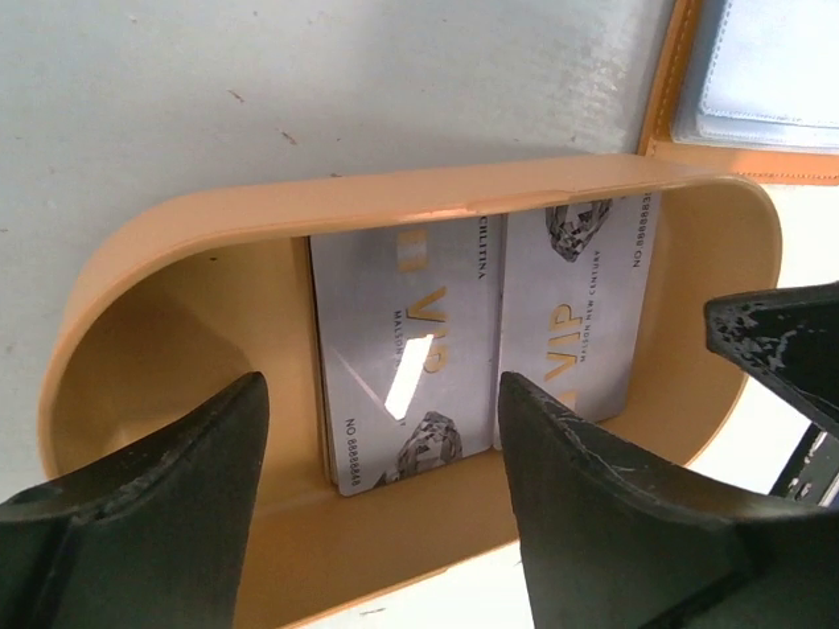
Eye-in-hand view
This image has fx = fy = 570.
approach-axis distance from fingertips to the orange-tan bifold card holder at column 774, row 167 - 86 mm.
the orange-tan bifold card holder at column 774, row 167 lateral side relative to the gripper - Right.
